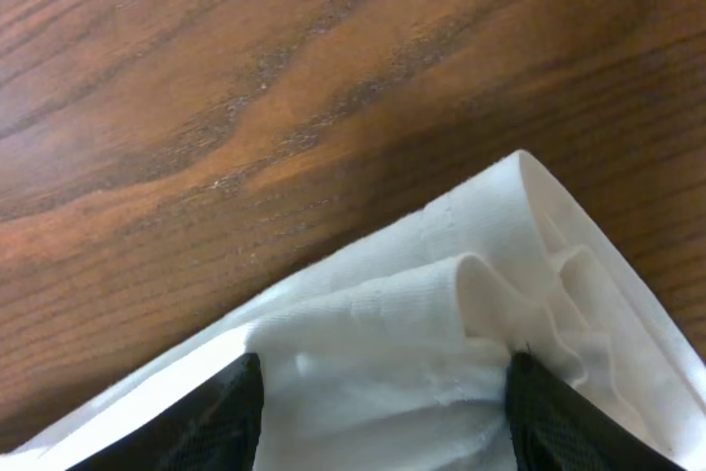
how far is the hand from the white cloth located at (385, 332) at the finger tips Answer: Estimated at 14 mm.
